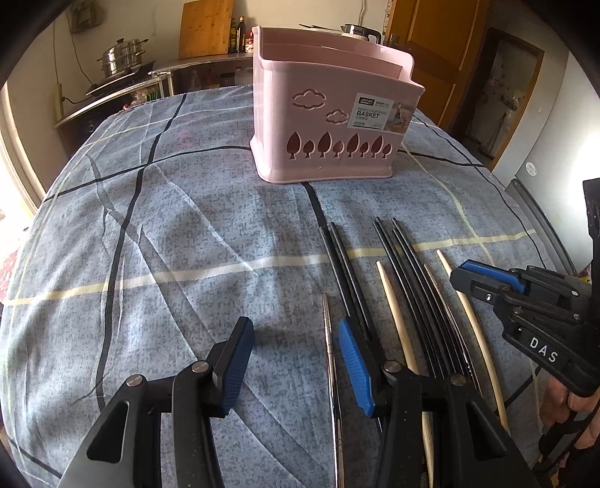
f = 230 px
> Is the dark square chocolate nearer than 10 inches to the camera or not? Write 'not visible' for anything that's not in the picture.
not visible
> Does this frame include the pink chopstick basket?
Yes.
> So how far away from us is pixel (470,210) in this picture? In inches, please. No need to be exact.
8 inches.
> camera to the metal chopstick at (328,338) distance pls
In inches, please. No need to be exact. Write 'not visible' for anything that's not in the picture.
5 inches.
